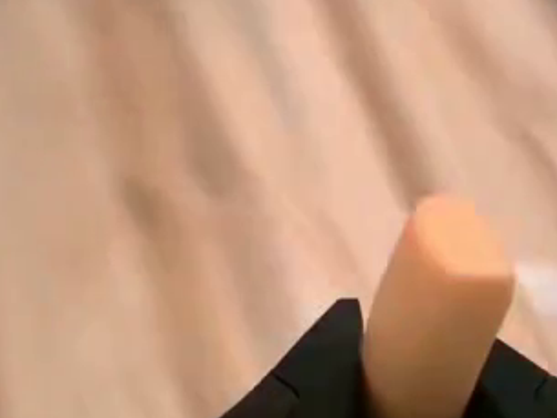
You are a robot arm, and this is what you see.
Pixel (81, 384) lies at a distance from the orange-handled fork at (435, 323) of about 12.1 inches.
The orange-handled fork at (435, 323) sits 2.7 inches from the camera.
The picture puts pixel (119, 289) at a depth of 14.2 inches.
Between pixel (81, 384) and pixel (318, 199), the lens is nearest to pixel (81, 384).
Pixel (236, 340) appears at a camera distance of 13.9 inches.
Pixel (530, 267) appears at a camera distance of 15.3 inches.
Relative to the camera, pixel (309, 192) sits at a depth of 15.6 inches.
